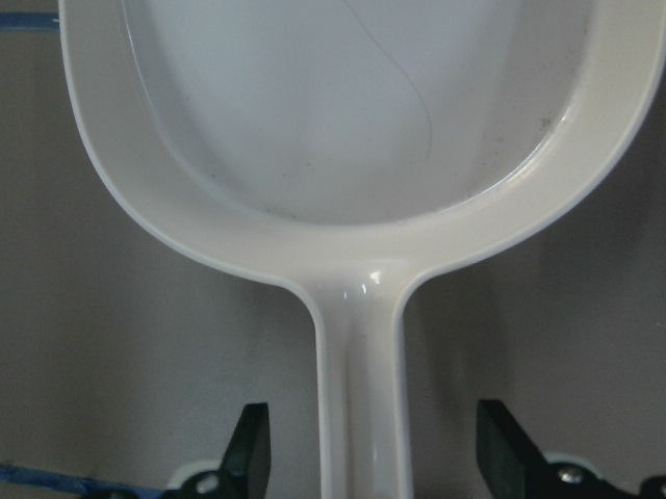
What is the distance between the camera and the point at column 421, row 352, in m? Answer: 0.239 metres
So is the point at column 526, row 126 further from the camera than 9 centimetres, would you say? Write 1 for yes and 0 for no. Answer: 1
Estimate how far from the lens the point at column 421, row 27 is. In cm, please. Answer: 21.7 centimetres
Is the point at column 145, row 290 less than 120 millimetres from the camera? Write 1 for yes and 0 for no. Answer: 0
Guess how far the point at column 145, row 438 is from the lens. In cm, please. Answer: 26.5 centimetres
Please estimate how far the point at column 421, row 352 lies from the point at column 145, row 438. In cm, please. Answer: 15.9 centimetres
